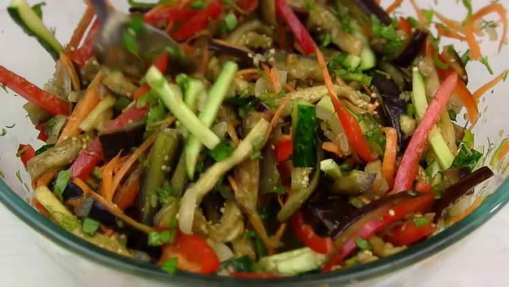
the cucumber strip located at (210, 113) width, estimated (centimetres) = 0.6
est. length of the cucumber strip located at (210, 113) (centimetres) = 5.7
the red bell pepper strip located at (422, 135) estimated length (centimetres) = 6.6
